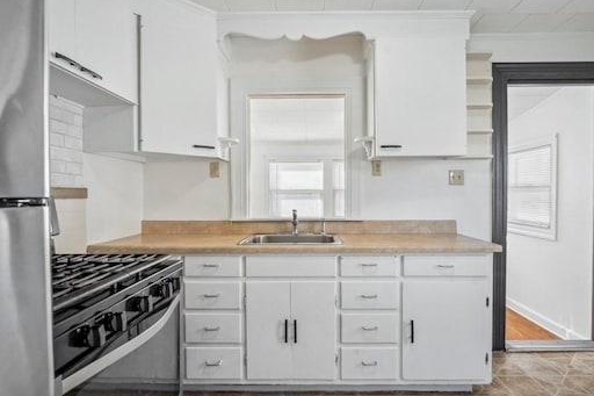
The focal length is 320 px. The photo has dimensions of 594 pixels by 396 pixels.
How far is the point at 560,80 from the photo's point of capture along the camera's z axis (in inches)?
91.6

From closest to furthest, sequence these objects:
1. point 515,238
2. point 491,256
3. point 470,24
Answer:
1. point 491,256
2. point 470,24
3. point 515,238

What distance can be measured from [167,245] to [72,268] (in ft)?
2.40

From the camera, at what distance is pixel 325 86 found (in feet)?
7.86

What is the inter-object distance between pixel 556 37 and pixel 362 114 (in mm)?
1542

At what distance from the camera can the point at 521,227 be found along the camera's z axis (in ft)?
11.2

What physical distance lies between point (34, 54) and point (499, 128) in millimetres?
2590

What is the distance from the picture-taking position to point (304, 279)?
1.80 meters

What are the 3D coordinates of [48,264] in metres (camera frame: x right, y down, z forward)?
(-0.47, 0.13, 0.63)

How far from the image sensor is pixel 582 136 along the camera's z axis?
2.65 m

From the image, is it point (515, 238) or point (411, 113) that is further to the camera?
point (515, 238)

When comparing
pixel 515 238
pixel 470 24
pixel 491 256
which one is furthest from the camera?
pixel 515 238

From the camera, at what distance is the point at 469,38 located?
222 cm

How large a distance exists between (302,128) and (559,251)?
9.76 ft

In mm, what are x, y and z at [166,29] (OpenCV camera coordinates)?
(-769, -1001, 2000)

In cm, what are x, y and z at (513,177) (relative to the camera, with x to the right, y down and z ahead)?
(251, -24, 358)

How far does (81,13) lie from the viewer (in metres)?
1.53

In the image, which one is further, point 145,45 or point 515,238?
point 515,238

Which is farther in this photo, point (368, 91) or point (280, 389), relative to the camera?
point (368, 91)

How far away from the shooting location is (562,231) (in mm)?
2839

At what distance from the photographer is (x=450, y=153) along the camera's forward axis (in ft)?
6.67

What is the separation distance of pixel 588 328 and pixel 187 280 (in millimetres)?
3194

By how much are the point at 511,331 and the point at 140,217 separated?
3.31 metres
